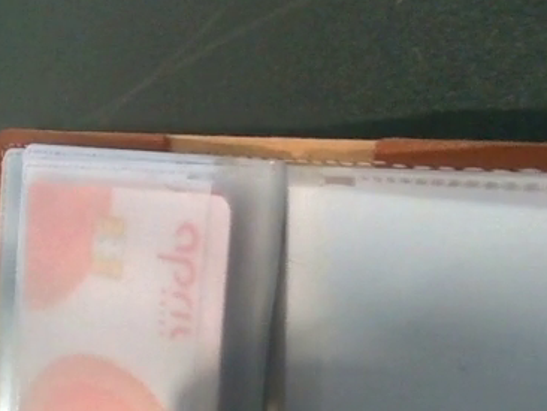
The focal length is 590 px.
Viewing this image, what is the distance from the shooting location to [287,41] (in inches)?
3.89

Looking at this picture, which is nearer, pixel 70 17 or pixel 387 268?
pixel 387 268

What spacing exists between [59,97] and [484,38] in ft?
0.306

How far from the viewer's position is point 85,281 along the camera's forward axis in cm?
10.3

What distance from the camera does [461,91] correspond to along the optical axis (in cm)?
8.3

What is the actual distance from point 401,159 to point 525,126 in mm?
16

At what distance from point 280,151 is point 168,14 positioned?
0.039m

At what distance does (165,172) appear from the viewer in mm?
96

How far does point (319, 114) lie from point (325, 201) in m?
0.017

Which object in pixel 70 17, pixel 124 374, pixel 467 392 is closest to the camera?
pixel 467 392

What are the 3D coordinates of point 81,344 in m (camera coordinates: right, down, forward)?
(-0.035, 0.025, 0.102)

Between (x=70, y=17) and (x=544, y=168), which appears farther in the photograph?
(x=70, y=17)

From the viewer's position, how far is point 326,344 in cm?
8.3

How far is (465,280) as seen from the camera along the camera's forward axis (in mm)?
74

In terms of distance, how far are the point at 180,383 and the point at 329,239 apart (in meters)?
0.034

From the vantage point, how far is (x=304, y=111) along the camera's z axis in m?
0.096

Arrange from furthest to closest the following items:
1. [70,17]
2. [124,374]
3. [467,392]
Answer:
[70,17] → [124,374] → [467,392]

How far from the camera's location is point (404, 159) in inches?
3.35

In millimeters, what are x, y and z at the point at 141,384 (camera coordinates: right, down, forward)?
(-22, 31, 96)

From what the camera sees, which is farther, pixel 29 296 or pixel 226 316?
pixel 29 296

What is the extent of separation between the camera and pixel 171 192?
0.095m

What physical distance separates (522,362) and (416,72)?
1.61 inches

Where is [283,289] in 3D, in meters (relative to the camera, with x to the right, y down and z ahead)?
(0.001, 0.013, 0.088)
